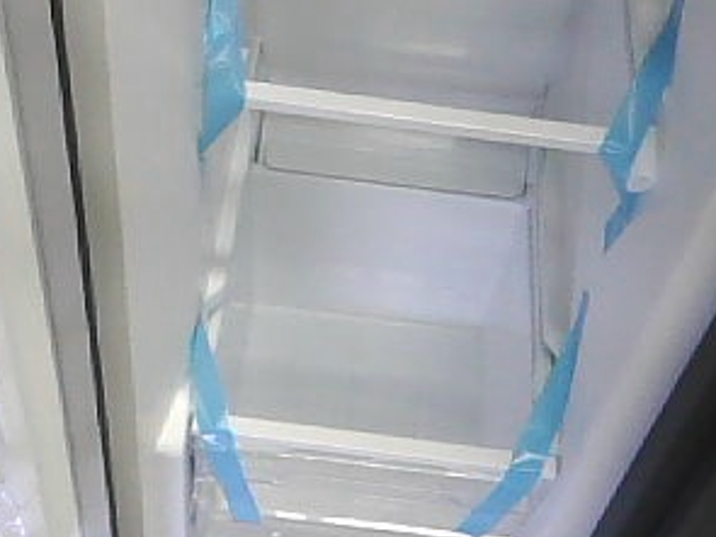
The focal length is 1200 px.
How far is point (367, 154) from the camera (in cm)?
119.6
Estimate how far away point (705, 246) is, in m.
0.713
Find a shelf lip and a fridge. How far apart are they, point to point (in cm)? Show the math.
Shelf lip: pixel (270, 98), depth ≈ 78.2 cm
Fridge: pixel (124, 268), depth ≈ 71.0 cm
Offset across the image ≈ 14.5 cm
Depth offset = 78.2 - 71.0 = 7.2 cm
Distance = √(offset across the image² + depth offset²) = √(14.5² + 7.2²) = 16.2 cm
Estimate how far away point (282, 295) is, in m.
1.314
